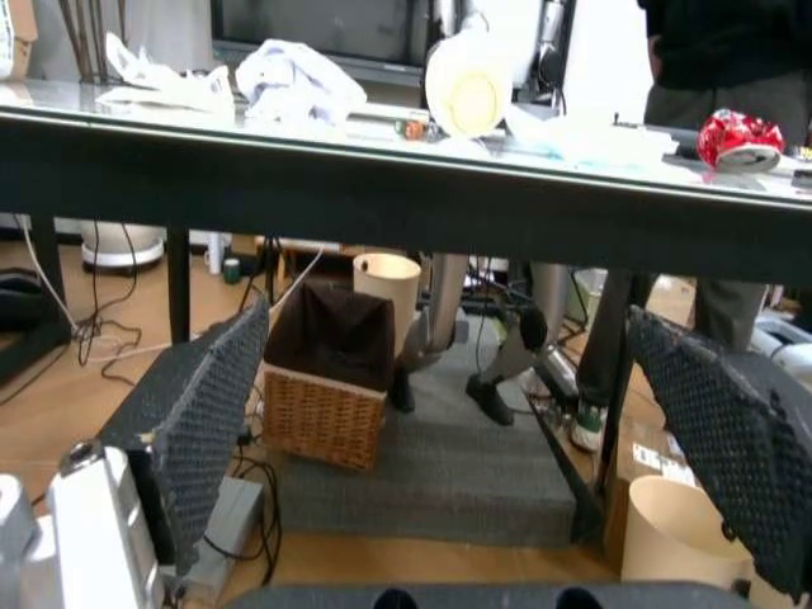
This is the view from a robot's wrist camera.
Give me a length estimate for the wicker basket.
280mm
How far is the wicker basket near <322, 419> away from the cardboard near <641, 443>?
862mm
How far is the wicker basket from where the picture was taken?
1016mm
Depth estimate for the cardboard near <641, 443>, please.
1119mm
